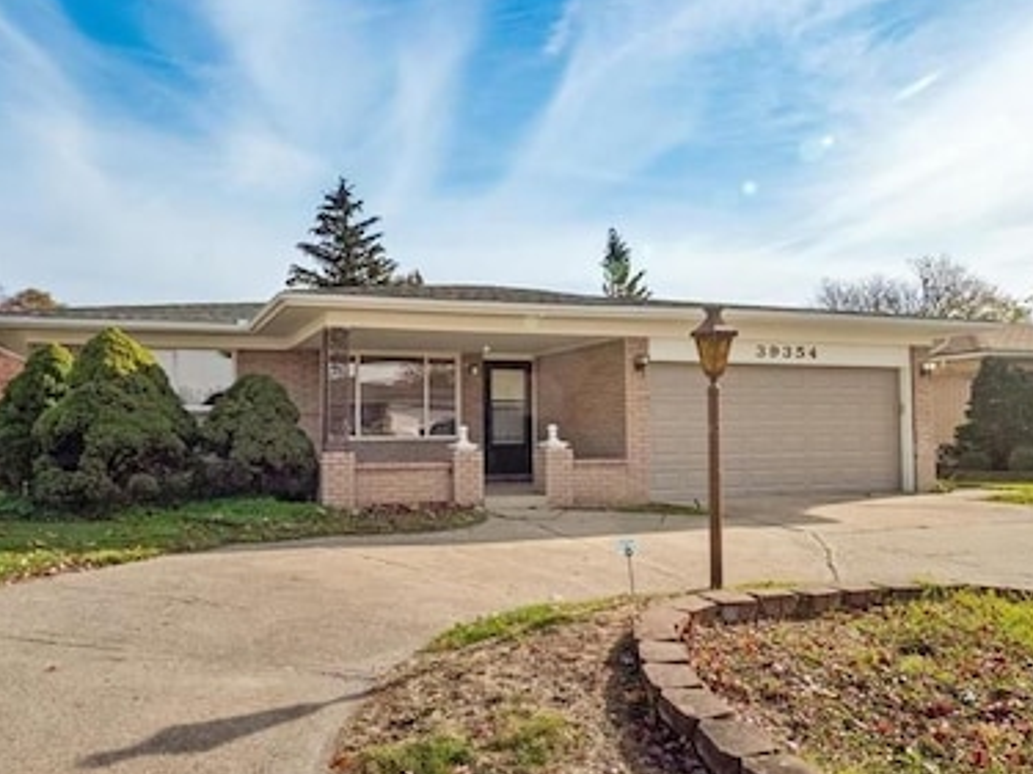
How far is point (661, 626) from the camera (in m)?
4.785
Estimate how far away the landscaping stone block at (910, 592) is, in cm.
578.7
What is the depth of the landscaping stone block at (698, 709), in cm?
366.8
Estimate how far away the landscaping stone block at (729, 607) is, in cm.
524.4
